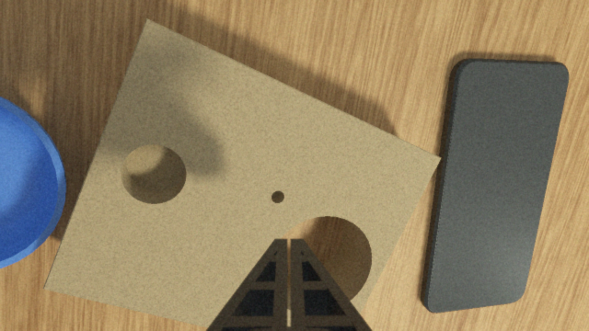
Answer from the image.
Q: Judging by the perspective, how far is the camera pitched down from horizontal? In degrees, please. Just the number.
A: 69
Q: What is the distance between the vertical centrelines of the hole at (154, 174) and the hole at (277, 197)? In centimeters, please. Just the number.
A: 5
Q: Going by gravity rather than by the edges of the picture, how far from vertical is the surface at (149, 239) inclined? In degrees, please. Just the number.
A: 90
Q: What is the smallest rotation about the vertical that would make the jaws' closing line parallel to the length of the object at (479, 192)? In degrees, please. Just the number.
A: 88
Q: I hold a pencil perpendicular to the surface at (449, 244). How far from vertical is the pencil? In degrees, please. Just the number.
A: 0
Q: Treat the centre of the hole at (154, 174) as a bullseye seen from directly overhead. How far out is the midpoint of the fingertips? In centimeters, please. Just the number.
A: 5
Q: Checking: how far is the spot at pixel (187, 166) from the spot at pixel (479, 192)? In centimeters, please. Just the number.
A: 18
